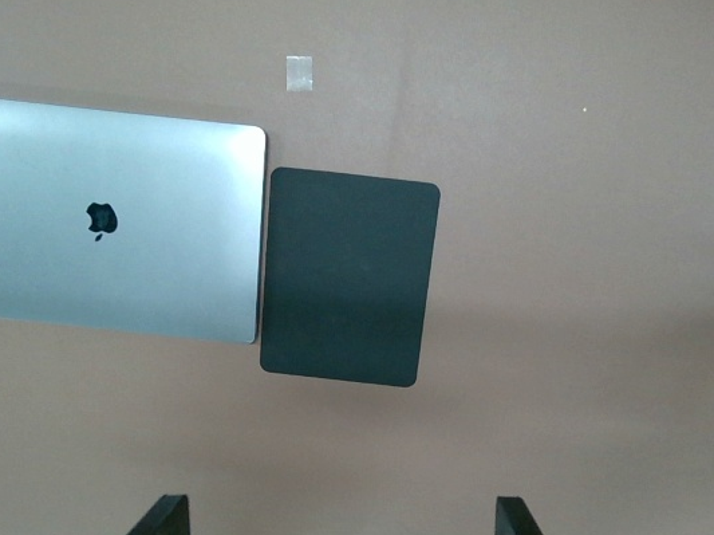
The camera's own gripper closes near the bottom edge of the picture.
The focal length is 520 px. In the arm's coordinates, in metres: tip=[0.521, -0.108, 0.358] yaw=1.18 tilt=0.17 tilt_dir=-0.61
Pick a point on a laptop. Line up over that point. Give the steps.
Laptop: pixel (105, 219)
Spot straight below the gripper: (378, 283)
Gap right in the image ≈ -0.260 m
Gap up in the image ≈ 0.070 m
Image right, in the arm's axes = (cos(yaw), sin(yaw)) = (cos(1.18), sin(1.18)) = (0.381, 0.925)
Image up, in the arm's axes = (-sin(yaw), cos(yaw)) = (-0.925, 0.381)
Move = gap right * image right + gap up * image up = -0.260 * (0.381, 0.925) + 0.070 * (-0.925, 0.381) = (-0.164, -0.214) m
Target = tip + move = (0.521, -0.108) + (-0.164, -0.214) = (0.357, -0.322) m
Distance to move = sqrt((-0.164)^2 + (-0.214)^2) = 0.270 m
Lined up to begin with (within 0.02 m)? 0.270 >= 0.02, so no
